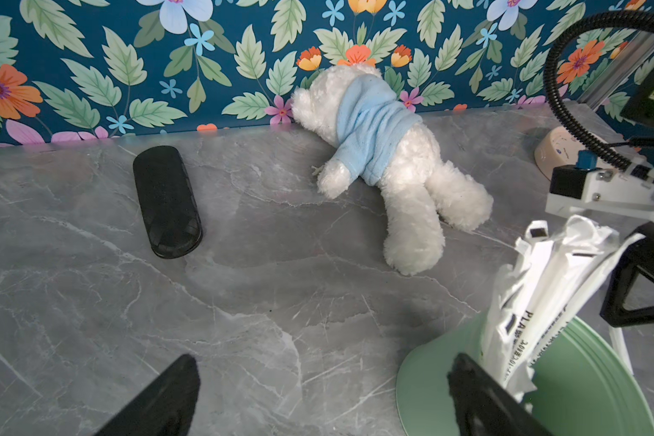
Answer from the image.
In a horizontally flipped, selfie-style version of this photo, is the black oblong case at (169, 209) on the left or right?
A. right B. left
A.
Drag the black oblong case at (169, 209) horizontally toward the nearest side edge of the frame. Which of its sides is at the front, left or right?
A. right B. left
B.
